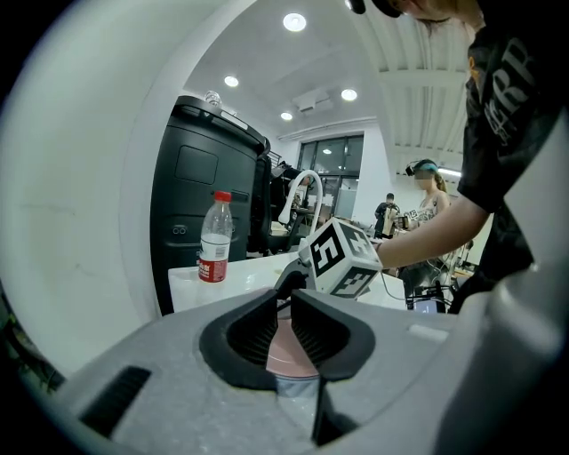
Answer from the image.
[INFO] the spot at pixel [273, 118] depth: 17.5 ft
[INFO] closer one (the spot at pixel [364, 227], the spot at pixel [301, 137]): the spot at pixel [364, 227]
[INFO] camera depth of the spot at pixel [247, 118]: 16.1 ft
